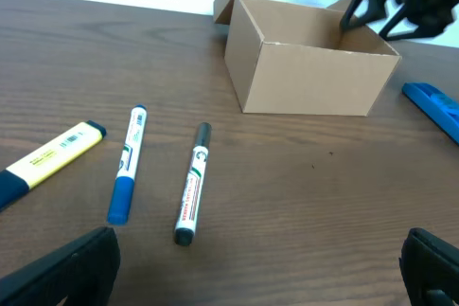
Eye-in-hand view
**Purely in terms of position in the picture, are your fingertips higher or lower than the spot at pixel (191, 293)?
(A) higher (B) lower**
A

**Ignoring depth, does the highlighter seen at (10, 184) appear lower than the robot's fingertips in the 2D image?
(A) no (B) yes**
A

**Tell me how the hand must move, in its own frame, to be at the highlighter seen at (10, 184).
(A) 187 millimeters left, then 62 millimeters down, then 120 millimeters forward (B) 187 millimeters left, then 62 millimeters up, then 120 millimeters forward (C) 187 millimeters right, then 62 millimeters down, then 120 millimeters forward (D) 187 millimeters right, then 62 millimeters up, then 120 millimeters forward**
A

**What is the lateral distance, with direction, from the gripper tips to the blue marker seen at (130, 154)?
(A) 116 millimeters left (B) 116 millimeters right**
A

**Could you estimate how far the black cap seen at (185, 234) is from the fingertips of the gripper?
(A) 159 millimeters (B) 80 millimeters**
A

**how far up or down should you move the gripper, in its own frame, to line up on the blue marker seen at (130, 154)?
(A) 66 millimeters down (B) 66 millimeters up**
A

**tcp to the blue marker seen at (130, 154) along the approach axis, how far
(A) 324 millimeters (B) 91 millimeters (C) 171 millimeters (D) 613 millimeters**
C

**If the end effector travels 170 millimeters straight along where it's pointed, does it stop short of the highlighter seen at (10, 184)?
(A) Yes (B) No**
B

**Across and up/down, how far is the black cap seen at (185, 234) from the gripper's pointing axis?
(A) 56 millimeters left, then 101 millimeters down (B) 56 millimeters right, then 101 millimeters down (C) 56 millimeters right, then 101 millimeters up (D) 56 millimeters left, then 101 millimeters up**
A

